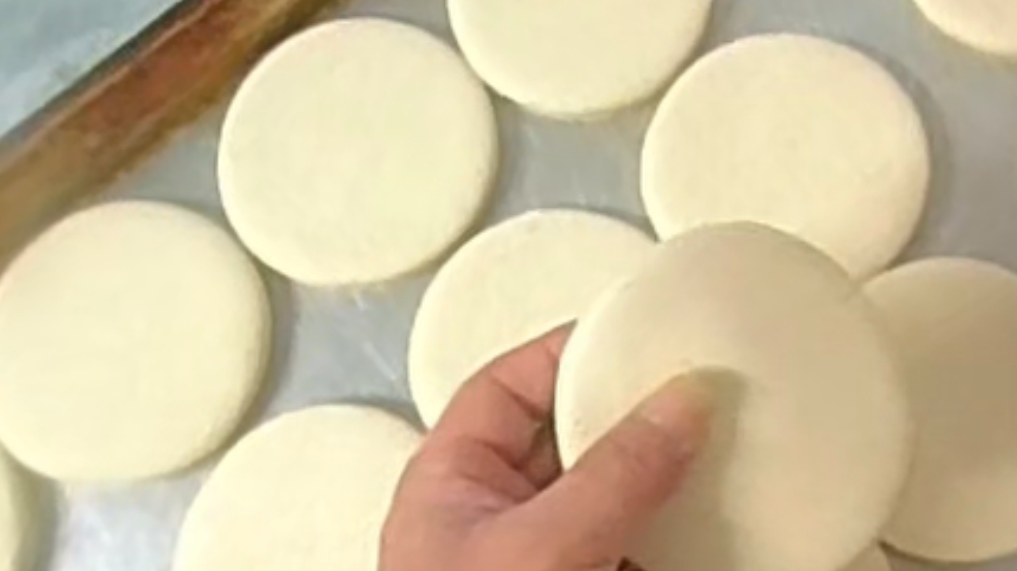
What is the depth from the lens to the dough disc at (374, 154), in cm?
54.8
